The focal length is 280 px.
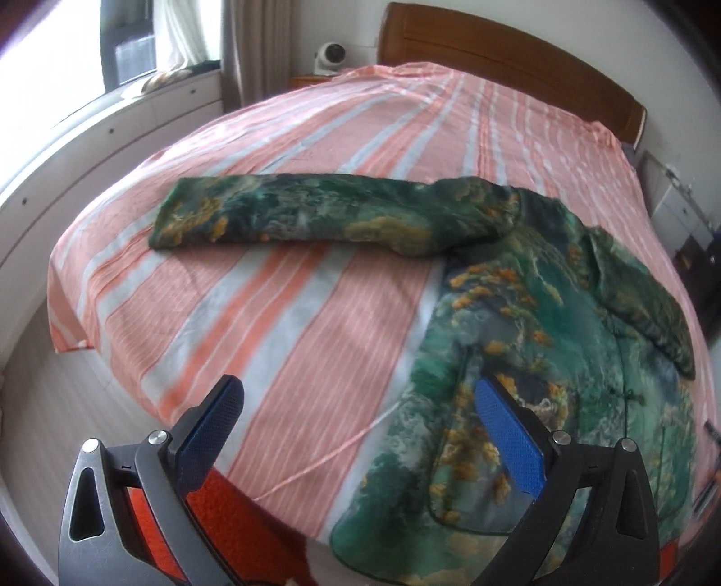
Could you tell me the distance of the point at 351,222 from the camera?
26.1cm

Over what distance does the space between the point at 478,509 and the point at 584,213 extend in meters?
0.694

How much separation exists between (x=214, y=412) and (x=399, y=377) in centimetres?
16.1

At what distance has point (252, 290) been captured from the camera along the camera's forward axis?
25.4 cm

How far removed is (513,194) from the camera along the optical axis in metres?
0.364

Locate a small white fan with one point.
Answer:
[327,57]

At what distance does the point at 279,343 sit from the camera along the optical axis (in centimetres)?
22.6

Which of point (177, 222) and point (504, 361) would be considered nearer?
point (504, 361)

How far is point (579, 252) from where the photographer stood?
0.337 metres

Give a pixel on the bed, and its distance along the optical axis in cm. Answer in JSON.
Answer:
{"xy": [316, 135], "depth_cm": 47.8}

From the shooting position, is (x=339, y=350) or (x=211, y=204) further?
(x=211, y=204)

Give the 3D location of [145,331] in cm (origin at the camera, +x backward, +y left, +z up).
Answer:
(-20.8, 20.4, -3.1)

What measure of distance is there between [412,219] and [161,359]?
0.901 ft

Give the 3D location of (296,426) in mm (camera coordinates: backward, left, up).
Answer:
(-188, 46, -95)

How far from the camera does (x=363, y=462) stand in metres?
0.178

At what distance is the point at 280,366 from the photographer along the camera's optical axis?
0.214 metres

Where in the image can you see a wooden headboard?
[518, 50]

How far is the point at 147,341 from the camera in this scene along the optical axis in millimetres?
204

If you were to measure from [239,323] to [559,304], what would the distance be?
0.336 metres
